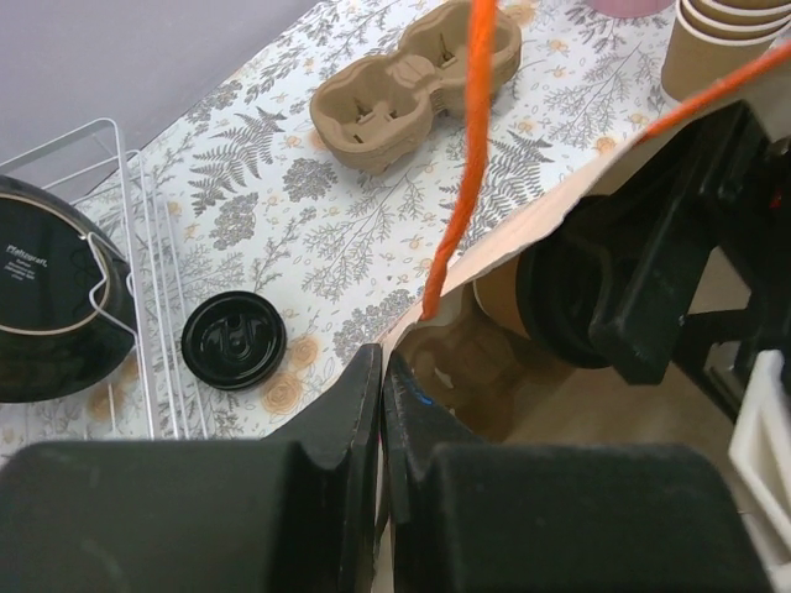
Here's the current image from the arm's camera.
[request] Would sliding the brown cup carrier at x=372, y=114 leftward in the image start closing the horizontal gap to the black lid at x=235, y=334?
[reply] Yes
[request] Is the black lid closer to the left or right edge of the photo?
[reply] Left
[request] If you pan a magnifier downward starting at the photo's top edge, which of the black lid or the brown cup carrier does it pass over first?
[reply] The brown cup carrier
